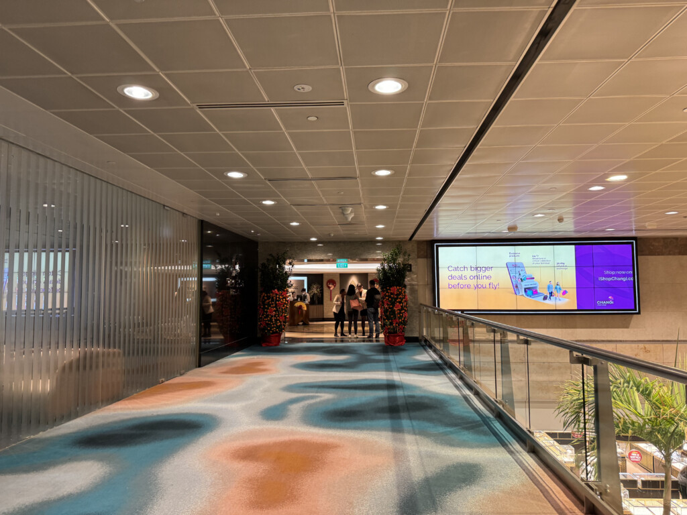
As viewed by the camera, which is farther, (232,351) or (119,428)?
(232,351)

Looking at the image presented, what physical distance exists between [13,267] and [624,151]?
6.19 metres

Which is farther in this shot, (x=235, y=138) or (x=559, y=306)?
(x=559, y=306)

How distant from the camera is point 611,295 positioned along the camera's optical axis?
12547mm

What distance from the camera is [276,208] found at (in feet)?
26.4

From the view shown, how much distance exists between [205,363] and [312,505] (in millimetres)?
6411

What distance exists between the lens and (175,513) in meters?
3.01

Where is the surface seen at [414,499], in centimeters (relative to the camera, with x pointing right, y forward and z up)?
(48, 319, -163)

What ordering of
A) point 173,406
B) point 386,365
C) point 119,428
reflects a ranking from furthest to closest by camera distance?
point 386,365, point 173,406, point 119,428

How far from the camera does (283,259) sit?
12.4 metres

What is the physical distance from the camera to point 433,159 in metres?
5.19

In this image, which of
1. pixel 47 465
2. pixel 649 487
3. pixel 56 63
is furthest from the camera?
pixel 47 465

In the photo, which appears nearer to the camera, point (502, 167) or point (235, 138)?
point (235, 138)

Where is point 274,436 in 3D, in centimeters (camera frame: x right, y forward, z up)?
(-68, 461, -174)

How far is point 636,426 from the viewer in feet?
8.32

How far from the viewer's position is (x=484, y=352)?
563 centimetres

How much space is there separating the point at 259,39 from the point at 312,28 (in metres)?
0.33

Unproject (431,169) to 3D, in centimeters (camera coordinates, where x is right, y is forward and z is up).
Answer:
(105, 562, 104)

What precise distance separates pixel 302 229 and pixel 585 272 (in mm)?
7720

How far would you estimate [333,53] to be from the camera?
2.85 metres

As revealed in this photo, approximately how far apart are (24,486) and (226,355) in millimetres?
6737

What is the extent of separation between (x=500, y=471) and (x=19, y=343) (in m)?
4.44

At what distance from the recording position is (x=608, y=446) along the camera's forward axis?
2760 mm
